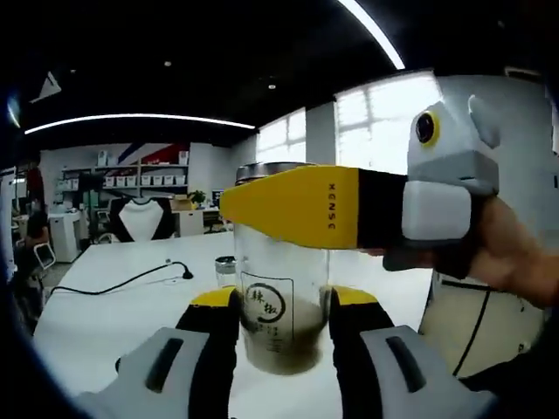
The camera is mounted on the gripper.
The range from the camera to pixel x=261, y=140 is 425.8 centimetres.
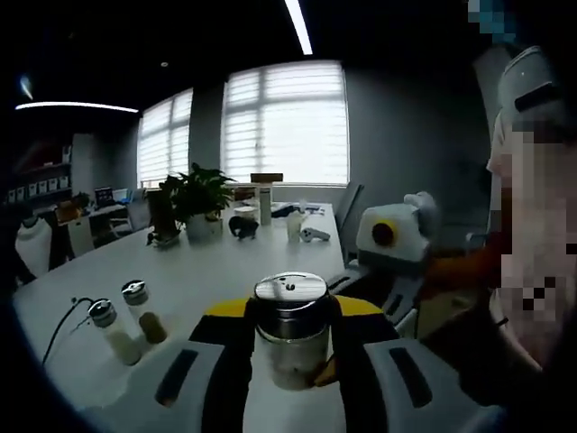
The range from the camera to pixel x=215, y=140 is 241.1 centimetres.
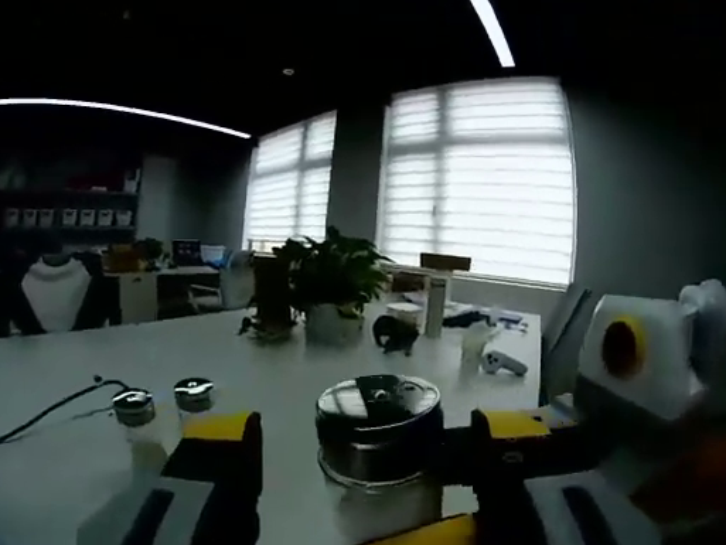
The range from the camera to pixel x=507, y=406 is 52.5 centimetres.
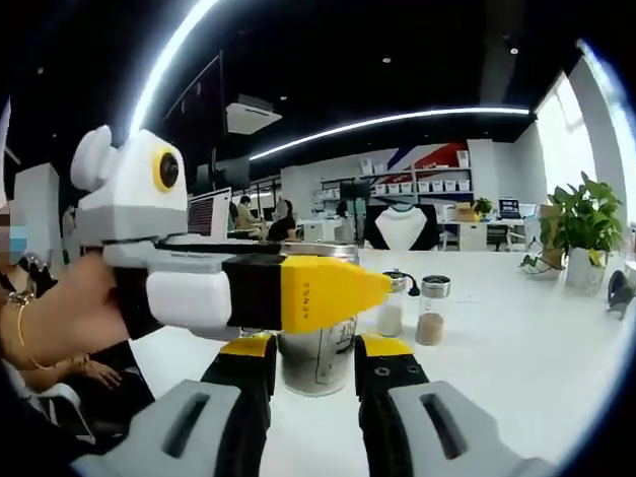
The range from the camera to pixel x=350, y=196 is 395.1 centimetres.
